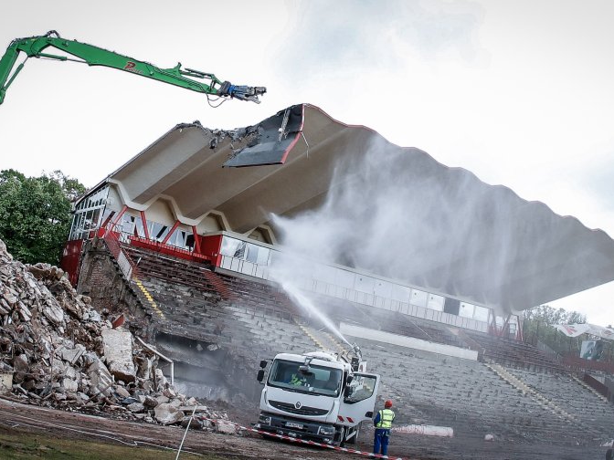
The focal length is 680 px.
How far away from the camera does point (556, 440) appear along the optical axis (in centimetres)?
2894

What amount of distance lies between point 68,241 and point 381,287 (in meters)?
19.3

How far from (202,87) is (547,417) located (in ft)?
76.4

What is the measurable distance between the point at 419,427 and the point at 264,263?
1674cm

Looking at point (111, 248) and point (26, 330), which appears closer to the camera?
point (26, 330)

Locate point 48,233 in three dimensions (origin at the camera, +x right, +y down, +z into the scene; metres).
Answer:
(-14.98, 0.19, 39.77)

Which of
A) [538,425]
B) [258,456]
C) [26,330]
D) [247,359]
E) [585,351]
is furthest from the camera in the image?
[585,351]

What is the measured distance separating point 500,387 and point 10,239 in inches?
1120

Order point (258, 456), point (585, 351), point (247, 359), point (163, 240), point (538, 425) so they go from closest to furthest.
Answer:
point (258, 456) < point (247, 359) < point (538, 425) < point (163, 240) < point (585, 351)

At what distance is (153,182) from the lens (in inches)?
1381

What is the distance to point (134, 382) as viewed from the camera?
1747 centimetres

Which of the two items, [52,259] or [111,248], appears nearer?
[111,248]

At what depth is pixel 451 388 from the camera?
3226cm

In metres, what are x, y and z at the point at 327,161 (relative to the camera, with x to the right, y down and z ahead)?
(1.02, -3.39, 33.46)

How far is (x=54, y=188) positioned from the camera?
4115cm

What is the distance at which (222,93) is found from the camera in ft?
83.8

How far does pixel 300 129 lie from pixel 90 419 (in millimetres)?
12464

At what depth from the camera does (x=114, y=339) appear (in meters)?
19.2

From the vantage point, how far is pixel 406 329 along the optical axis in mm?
40215

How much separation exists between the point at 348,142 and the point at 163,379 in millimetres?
16580

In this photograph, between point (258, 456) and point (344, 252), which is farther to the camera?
point (344, 252)

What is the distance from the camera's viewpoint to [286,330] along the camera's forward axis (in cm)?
3016

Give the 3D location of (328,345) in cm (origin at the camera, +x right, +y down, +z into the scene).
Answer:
(97, 520, 3060)
